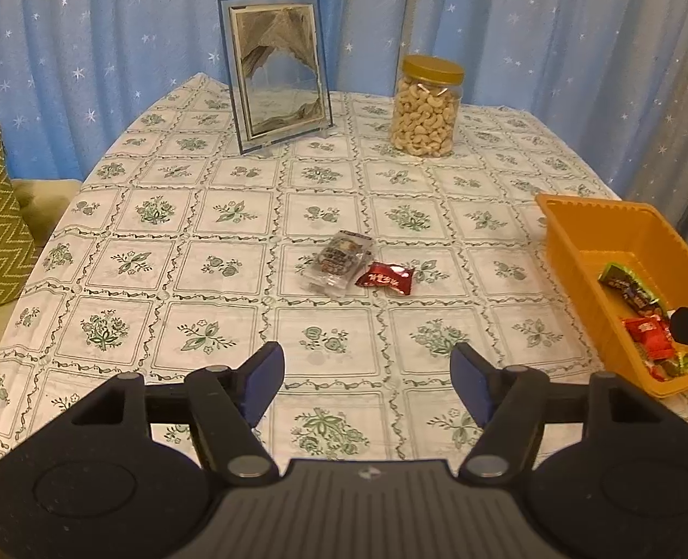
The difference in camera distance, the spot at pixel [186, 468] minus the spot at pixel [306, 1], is -17.3 in.
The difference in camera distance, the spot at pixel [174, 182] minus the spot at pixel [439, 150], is -4.1 in.
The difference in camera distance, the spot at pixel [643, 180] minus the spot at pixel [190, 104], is 16.8 in.
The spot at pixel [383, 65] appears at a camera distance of 29.8 in.
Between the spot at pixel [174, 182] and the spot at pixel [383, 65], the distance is 20.3 in.
